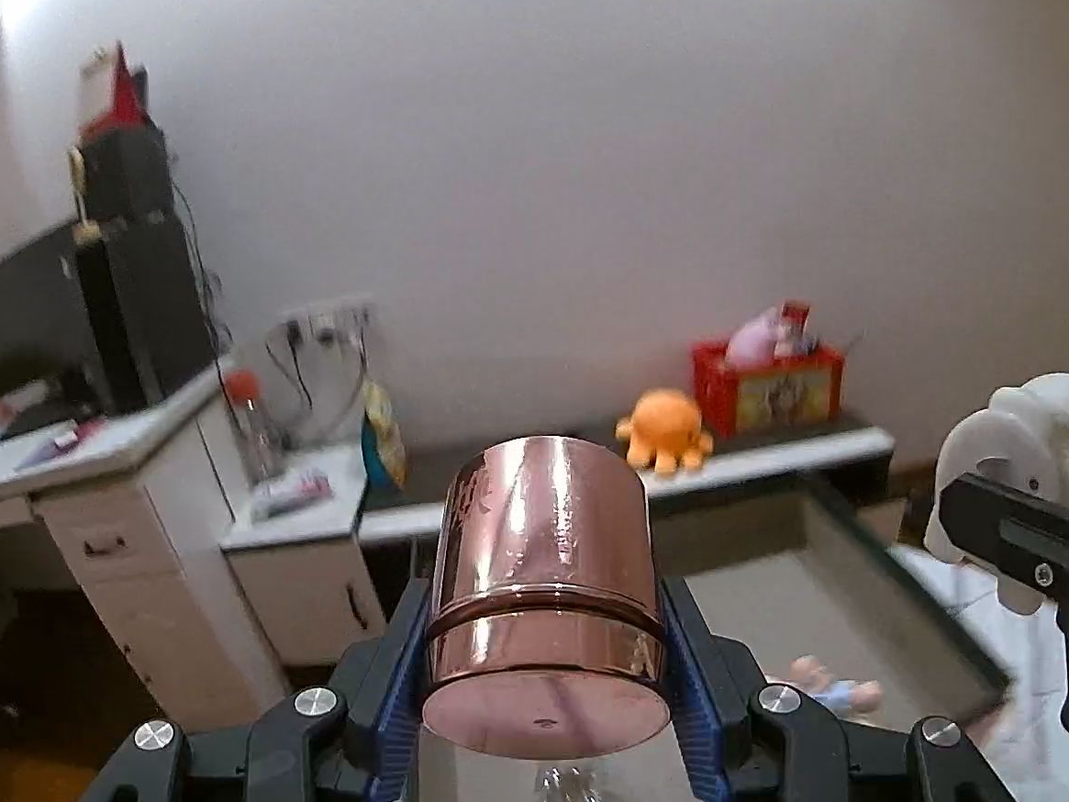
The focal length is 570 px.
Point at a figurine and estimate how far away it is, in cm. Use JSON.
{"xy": [663, 428], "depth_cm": 108.2}
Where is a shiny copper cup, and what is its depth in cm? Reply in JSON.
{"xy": [546, 647], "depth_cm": 8.1}
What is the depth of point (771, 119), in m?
1.113
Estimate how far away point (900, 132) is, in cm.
113.5
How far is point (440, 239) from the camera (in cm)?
116.2
